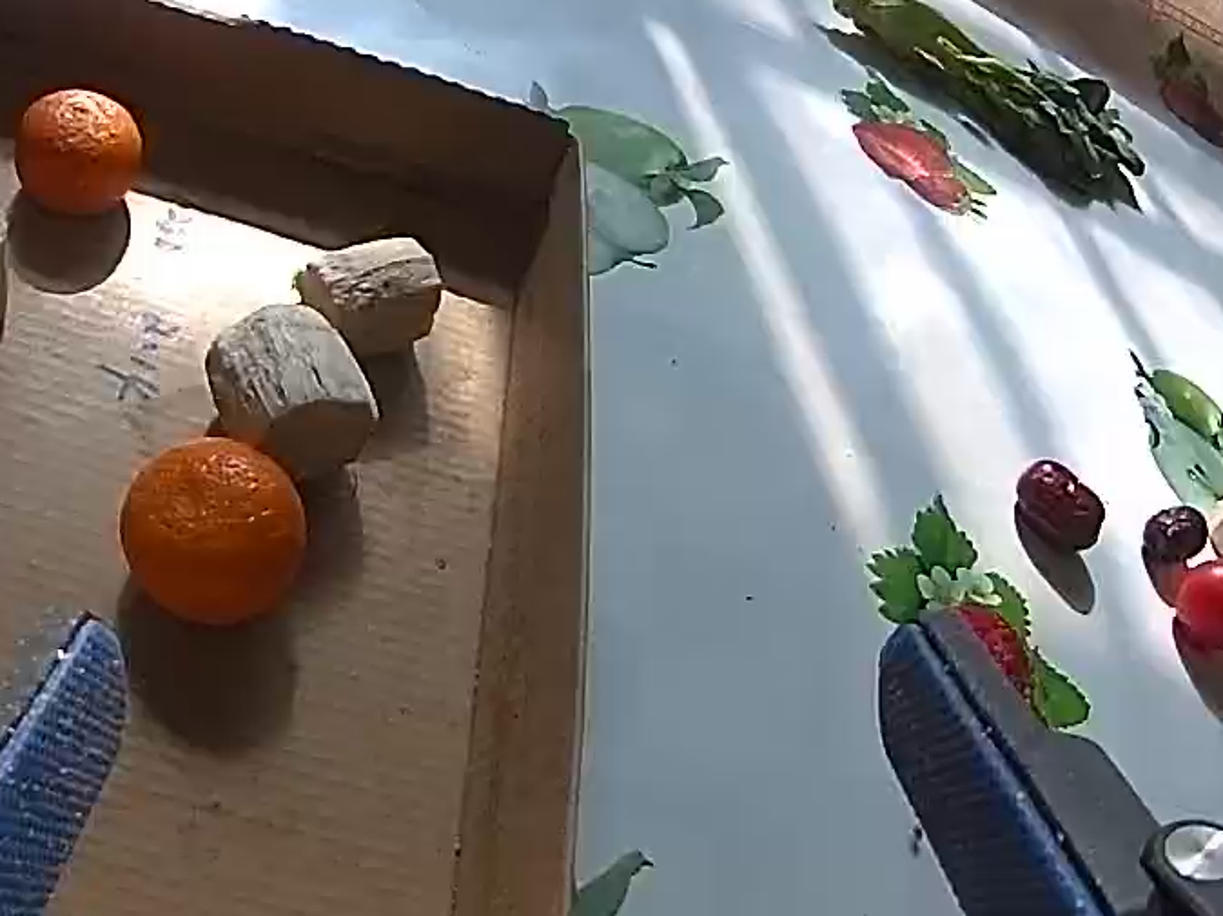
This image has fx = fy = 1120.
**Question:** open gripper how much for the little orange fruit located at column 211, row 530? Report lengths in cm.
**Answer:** Just about 3.5 cm.

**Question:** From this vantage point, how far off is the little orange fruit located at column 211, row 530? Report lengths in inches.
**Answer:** About 7.8 in.

